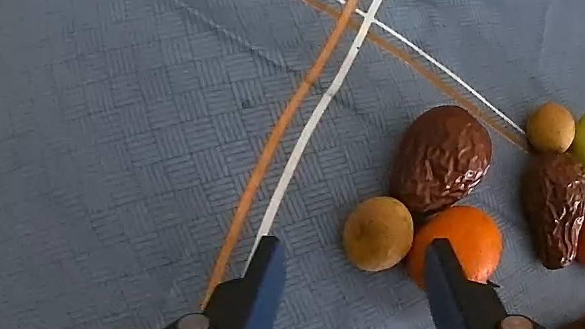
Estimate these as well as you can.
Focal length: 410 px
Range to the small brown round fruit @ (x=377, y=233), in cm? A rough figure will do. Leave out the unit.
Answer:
13
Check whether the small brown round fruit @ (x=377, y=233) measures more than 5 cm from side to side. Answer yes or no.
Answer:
no
